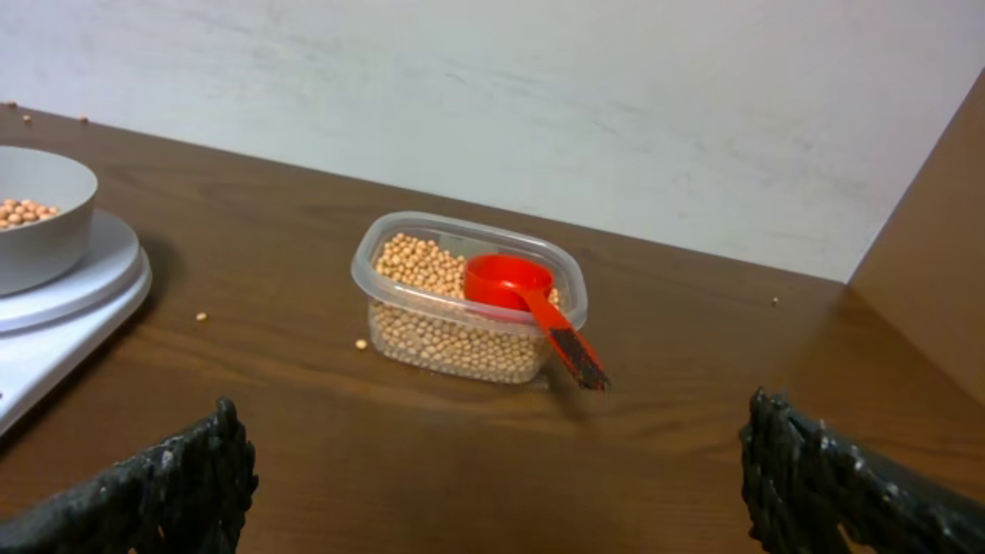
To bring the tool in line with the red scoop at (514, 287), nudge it right.
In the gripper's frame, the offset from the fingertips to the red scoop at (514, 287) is 16 mm right, 73 mm down and 224 mm forward.
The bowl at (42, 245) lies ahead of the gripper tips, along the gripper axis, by 171 mm.
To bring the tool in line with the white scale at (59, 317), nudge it left.
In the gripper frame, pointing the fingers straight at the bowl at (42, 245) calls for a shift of 237 mm left and 24 mm down.
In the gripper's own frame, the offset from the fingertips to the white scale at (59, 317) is 242 mm left, 67 mm down and 170 mm forward.
